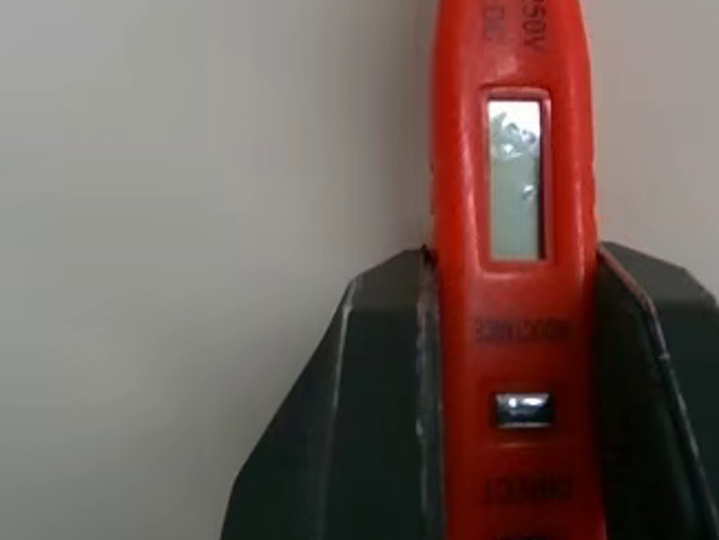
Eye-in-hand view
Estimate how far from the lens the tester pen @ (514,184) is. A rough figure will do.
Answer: About 9 cm.
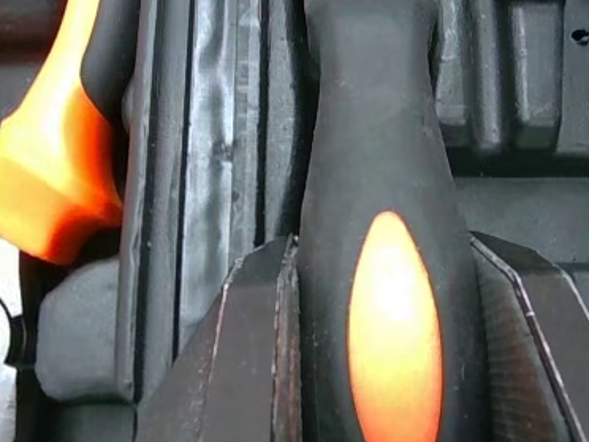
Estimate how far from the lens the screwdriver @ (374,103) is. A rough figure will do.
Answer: About 9 cm.
